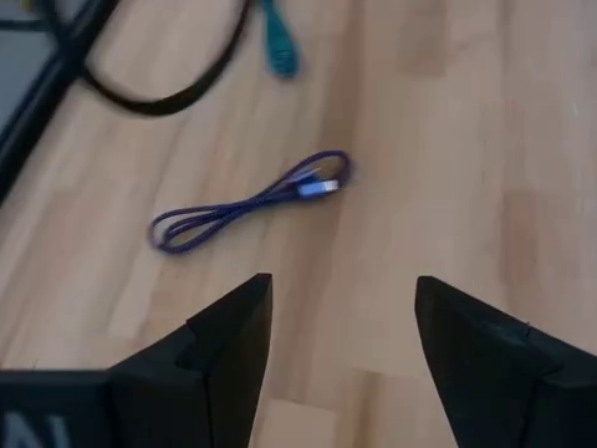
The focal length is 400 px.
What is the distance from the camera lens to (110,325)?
27.3 centimetres

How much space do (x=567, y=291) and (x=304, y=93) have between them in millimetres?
244

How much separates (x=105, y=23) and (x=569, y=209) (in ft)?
1.507

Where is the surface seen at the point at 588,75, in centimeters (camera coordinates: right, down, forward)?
(23.3, -11.9, 31.1)

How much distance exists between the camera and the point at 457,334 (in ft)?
0.269

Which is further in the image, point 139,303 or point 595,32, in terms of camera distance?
point 595,32

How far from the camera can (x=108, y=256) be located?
29.7 cm

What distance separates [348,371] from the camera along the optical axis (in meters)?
0.239

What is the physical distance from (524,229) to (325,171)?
0.470 ft

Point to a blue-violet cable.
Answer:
(246, 204)

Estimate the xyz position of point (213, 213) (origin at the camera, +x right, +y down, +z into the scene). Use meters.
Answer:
(-0.061, -0.008, 0.292)

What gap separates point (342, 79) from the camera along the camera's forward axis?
344 millimetres

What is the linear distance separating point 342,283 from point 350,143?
113 mm

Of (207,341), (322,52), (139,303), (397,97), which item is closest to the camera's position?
(207,341)

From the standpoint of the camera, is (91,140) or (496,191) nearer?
(496,191)

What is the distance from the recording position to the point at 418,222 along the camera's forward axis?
0.276 meters

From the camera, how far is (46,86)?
370 millimetres

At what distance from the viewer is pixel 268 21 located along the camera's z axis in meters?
0.375
